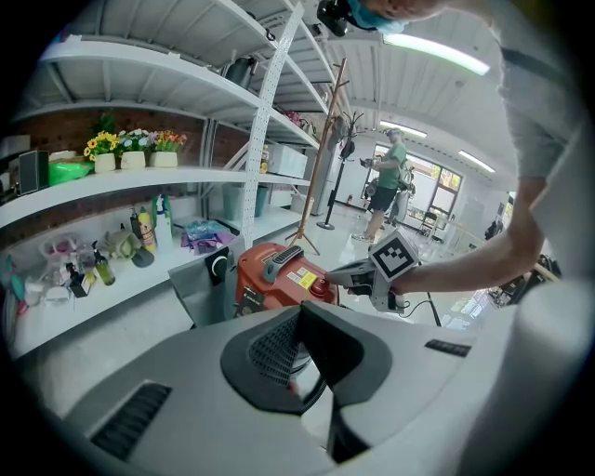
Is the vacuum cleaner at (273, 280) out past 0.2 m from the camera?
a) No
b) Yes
b
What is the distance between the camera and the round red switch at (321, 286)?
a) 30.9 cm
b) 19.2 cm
a
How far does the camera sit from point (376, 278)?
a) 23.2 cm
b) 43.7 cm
a
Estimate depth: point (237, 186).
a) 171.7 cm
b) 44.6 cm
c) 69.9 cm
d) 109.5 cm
d
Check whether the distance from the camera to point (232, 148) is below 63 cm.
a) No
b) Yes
a
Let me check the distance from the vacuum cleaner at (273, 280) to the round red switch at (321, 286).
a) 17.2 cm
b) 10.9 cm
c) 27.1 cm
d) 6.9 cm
b
